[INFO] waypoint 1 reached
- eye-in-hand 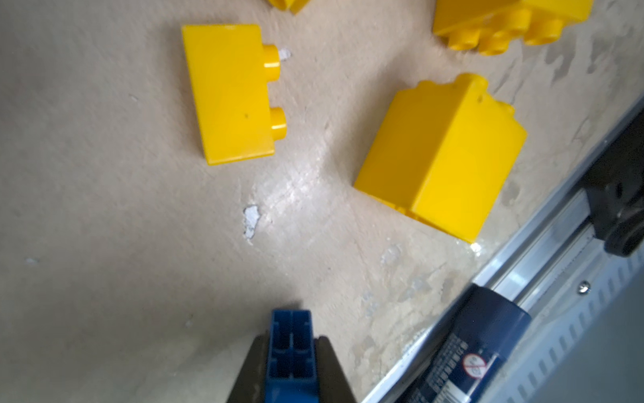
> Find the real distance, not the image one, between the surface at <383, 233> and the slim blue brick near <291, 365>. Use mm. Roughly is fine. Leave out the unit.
63
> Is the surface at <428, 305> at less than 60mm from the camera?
no
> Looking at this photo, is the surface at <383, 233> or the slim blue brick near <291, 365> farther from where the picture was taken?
surface at <383, 233>
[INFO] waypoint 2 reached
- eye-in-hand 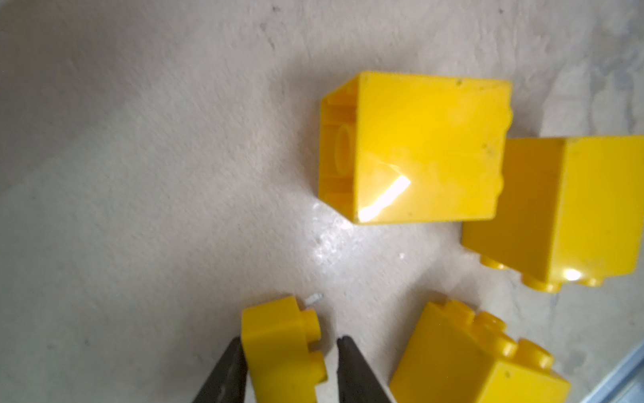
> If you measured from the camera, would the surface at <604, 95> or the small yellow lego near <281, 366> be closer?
small yellow lego near <281, 366>
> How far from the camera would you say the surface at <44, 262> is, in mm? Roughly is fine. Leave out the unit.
72
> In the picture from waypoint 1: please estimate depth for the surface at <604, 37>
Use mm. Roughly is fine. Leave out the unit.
154
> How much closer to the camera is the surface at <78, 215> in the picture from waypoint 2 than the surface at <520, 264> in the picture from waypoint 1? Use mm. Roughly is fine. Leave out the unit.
97
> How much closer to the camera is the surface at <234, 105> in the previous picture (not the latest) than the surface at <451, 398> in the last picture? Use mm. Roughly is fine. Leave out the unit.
22
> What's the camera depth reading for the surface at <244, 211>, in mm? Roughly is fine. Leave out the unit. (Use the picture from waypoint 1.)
92
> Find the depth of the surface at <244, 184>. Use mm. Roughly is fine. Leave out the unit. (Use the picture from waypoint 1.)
90
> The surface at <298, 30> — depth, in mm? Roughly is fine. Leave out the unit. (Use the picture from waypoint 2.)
82
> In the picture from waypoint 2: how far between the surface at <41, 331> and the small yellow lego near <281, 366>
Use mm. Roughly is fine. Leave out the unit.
76
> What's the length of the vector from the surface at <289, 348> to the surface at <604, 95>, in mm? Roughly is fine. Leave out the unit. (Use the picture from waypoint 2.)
150
